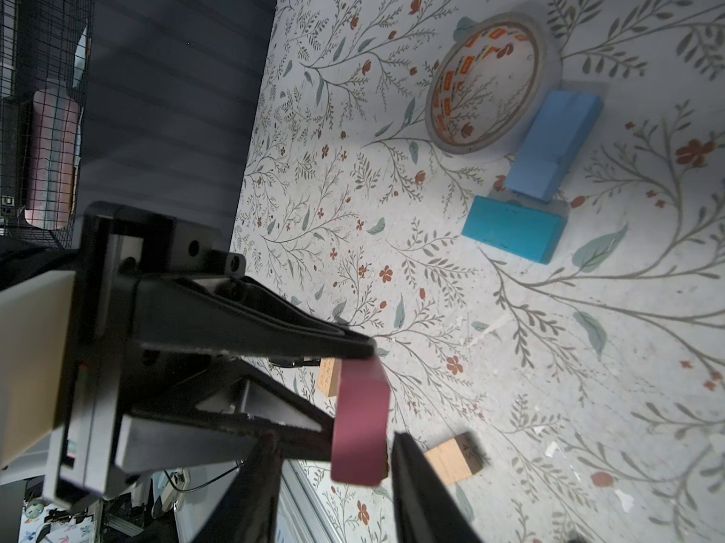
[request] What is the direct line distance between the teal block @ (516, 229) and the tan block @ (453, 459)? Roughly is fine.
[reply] roughly 6 in
